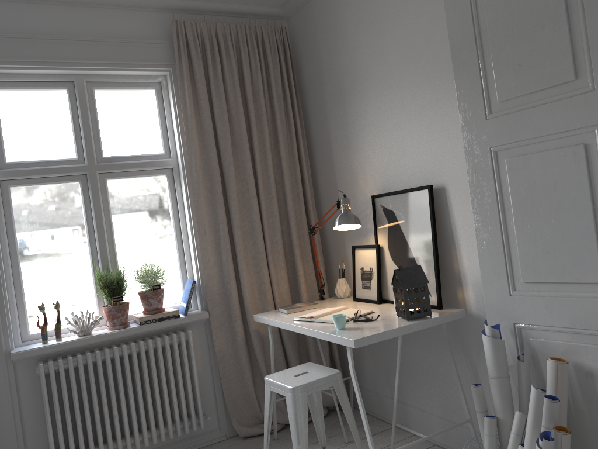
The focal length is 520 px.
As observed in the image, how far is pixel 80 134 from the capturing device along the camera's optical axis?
310 centimetres

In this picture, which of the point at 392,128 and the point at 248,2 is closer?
the point at 392,128

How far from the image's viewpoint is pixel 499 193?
6.86 ft

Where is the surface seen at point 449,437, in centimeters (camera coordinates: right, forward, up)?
(79, 273, -113)

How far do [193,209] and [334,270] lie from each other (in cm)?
104

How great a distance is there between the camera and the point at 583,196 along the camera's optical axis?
1831mm

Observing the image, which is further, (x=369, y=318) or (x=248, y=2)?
(x=248, y=2)

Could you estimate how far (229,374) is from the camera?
326 cm

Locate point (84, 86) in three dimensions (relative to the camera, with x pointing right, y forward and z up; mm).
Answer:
(-1283, 3103, 813)

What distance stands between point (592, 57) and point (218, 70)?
2200 mm

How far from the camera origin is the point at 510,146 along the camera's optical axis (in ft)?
6.66

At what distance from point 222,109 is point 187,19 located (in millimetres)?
647

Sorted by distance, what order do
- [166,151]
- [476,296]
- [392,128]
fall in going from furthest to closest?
[166,151] → [392,128] → [476,296]

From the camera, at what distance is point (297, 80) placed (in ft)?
12.1

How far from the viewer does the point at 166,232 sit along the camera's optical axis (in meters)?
3.33

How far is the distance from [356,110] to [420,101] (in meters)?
0.56

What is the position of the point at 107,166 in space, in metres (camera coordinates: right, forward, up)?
(-1.16, 3.13, 0.34)

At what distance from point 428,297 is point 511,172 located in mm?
698

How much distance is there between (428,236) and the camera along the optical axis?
259 centimetres

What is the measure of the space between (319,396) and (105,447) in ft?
4.02

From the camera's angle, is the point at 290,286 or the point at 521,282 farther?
the point at 290,286

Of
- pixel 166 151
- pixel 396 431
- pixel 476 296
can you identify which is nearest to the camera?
pixel 476 296

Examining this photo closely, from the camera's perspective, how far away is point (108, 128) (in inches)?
126
